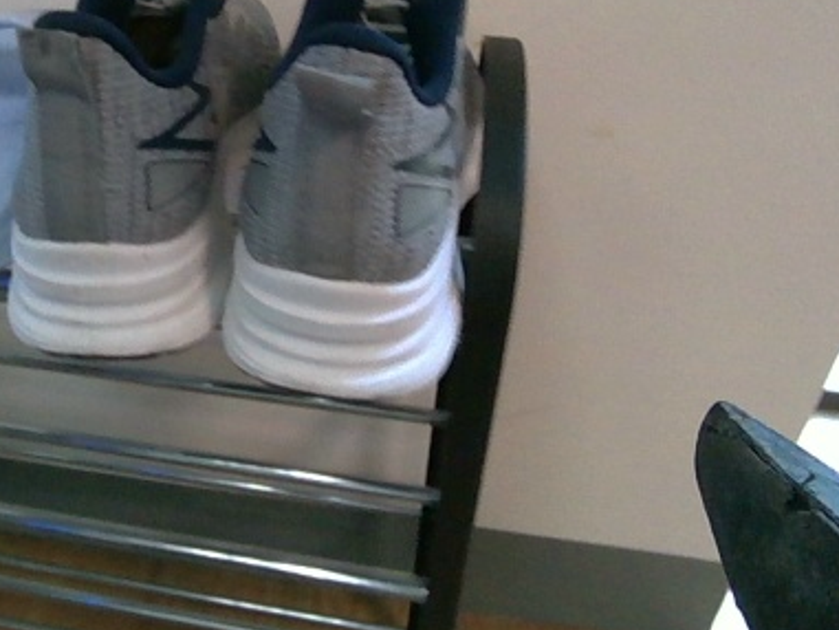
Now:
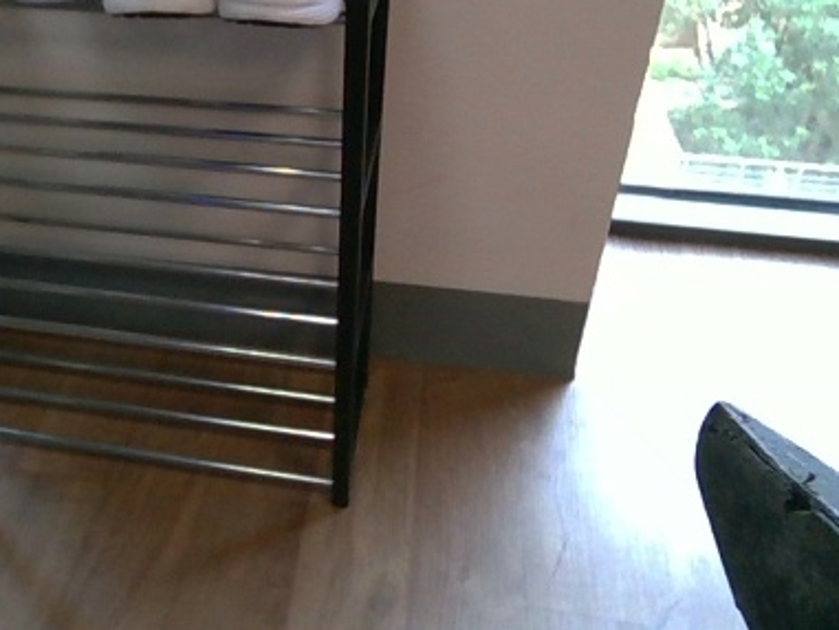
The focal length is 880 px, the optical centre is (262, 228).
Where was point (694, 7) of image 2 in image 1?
hidden
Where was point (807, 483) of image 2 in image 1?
on the gripper
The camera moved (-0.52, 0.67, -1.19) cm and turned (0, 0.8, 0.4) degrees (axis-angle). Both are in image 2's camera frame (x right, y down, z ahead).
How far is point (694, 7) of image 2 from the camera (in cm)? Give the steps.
Same point in image 1: hidden, so can't triangulate
Depth: about 115.1 cm
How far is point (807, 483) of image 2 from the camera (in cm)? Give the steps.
Same point in image 1: it moves with the camera, so can't triangulate
Depth: about 8.3 cm
